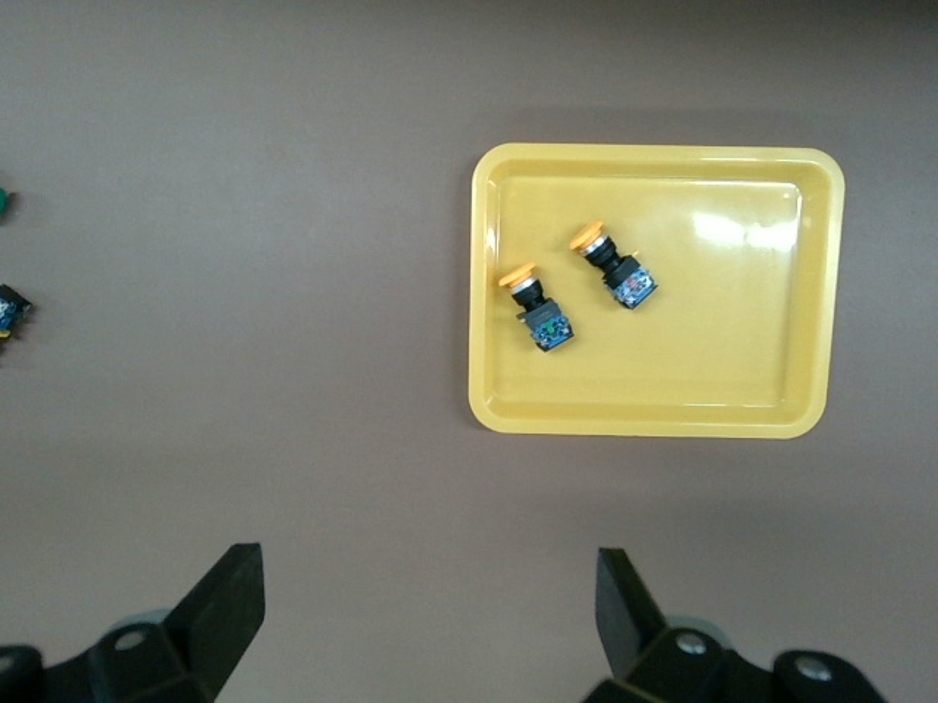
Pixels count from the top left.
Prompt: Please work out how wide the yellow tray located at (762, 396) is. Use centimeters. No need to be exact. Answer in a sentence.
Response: The width of the yellow tray located at (762, 396) is 34 cm.

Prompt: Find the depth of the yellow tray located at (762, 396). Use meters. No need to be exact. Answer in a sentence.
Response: In camera coordinates, the yellow tray located at (762, 396) has a depth of 0.56 m.

